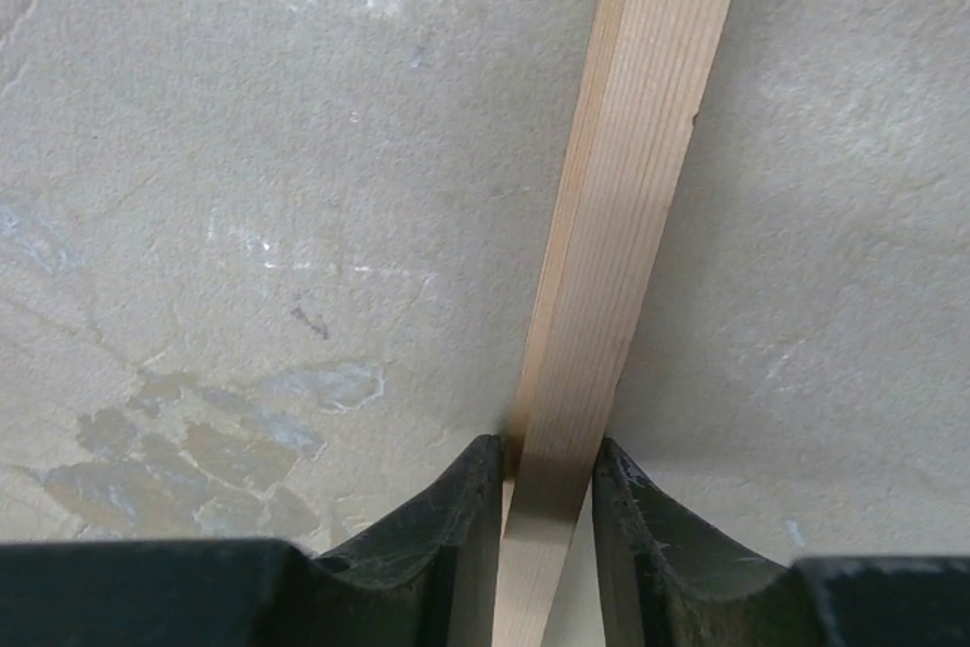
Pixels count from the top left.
**Question:** fingertips to the wooden strip at (661, 9) under 9 inches? Answer yes or no.
**Answer:** yes

